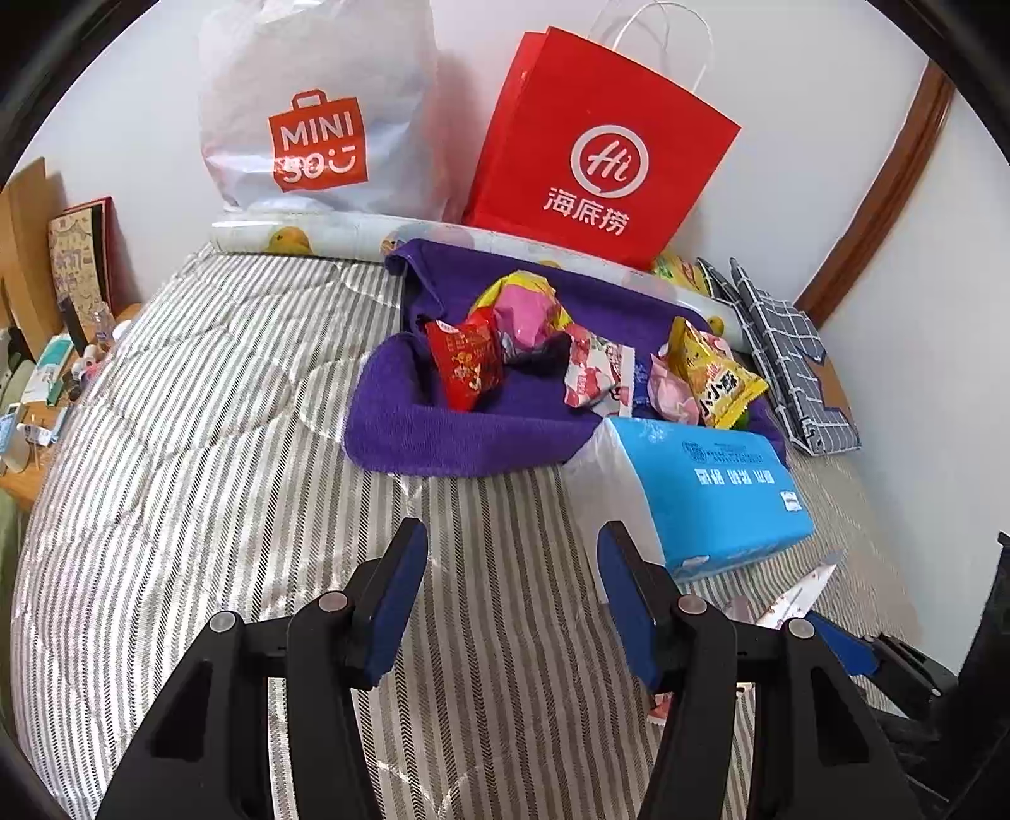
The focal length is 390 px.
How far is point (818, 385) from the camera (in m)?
0.47
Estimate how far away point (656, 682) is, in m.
0.06
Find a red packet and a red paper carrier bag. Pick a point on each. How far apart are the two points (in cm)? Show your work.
Red packet: at (464, 366), depth ≈ 20.6 cm
Red paper carrier bag: at (600, 146), depth ≈ 30.8 cm
Offset across the image ≈ 27.6 cm
Depth offset = 30.8 - 20.6 = 10.2 cm
Total distance = √(offset across the image² + depth offset²) = √(27.6² + 10.2²) = 29.4 cm
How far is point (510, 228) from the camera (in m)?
0.38
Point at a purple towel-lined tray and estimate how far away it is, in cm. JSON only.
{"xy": [404, 423], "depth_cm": 18.4}
